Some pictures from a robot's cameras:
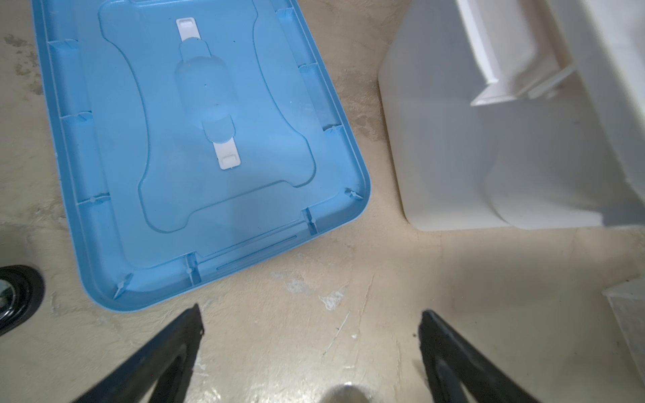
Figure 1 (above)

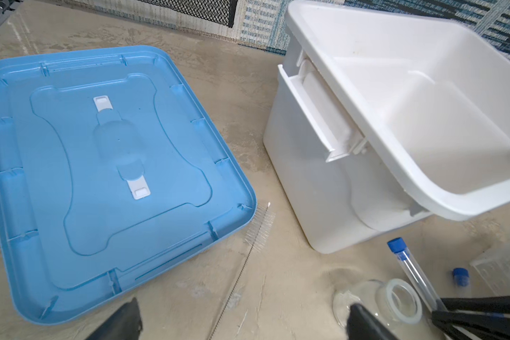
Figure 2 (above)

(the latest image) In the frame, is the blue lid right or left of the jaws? left
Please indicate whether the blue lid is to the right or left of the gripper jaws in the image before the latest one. left
